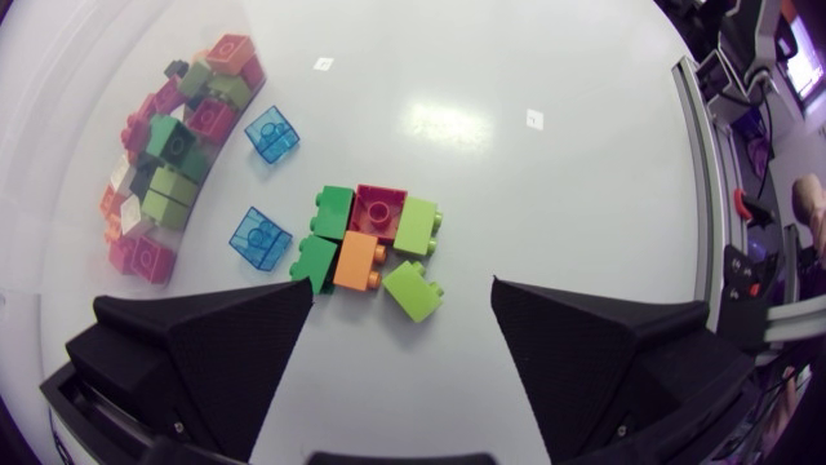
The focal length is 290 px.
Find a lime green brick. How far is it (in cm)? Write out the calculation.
Location: (417, 295)
Edge pixels: (396, 268), (433, 312)
Size in the image = sqrt((433 - 396)**2 + (312 - 268)**2) = 57 px
True size ~ 3.2 cm
Distance from the camera = focal length * true size / size in the image = 290 * 3.2 / 57 = 16.3 cm
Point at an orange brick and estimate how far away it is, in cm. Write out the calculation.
Location: (363, 251)
Edge pixels: (355, 288), (367, 235)
Size in the image = sqrt((367 - 355)**2 + (288 - 235)**2) = 54 px
True size ~ 3.1 cm
Distance from the camera = focal length * true size / size in the image = 290 * 3.1 / 54 = 16.6 cm
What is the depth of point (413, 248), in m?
0.163
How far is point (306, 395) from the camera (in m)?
0.167
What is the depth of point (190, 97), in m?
0.157
